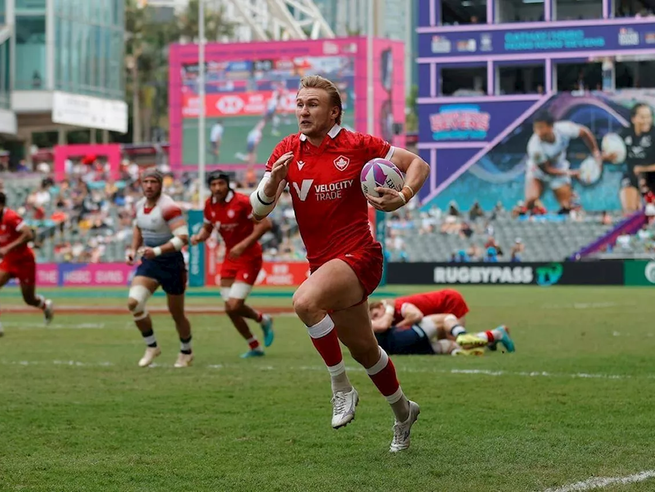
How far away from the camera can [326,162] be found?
7.64 metres

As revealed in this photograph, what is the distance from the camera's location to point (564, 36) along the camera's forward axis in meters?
53.1

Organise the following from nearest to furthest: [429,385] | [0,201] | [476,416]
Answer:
[476,416] → [429,385] → [0,201]

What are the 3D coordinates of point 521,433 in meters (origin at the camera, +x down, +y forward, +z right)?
(1.26, 8.21, 1.31)

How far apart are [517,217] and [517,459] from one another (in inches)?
1546

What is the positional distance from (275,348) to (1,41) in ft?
174

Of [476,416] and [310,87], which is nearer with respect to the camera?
[310,87]

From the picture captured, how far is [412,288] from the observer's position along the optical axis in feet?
120

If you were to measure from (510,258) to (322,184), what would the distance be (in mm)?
36735

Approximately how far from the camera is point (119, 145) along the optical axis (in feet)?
203

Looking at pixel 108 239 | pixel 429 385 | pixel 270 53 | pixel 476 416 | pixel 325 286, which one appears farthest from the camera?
pixel 270 53

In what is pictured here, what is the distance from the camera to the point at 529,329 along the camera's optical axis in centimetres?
1935

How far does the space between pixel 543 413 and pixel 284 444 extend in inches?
88.8

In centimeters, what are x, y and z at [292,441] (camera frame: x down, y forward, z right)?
(129, 808, -23)

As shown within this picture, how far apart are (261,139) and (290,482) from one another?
56050 millimetres

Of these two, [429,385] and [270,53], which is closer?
[429,385]

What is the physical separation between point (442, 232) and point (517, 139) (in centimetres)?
987

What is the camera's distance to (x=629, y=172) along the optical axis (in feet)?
165

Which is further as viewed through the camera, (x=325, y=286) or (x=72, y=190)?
(x=72, y=190)

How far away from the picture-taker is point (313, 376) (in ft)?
40.5

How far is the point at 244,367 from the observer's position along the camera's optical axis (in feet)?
44.7

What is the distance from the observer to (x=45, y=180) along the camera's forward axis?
180ft

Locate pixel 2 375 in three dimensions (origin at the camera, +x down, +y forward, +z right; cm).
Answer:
(135, 1273, -340)
